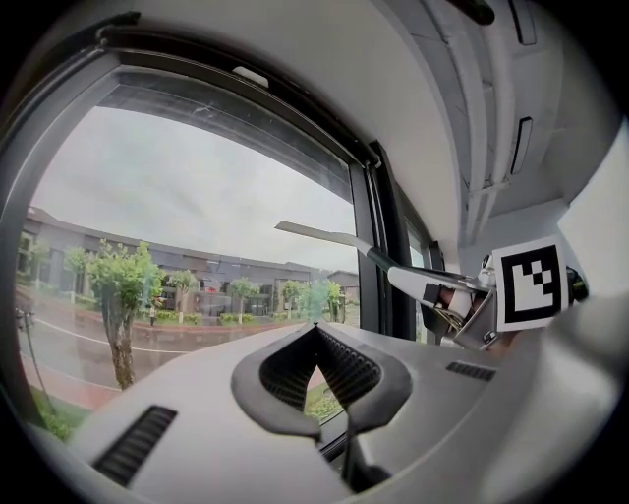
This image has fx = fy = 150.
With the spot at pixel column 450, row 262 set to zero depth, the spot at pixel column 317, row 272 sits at -160.6 centimetres.
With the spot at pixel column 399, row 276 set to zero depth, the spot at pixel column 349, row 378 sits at -10.5 centimetres.
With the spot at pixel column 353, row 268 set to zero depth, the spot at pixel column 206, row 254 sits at -20.4 centimetres.
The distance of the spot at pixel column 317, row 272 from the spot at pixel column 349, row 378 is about 26.7 centimetres.
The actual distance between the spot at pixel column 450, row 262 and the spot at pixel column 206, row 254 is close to 297.8 centimetres.
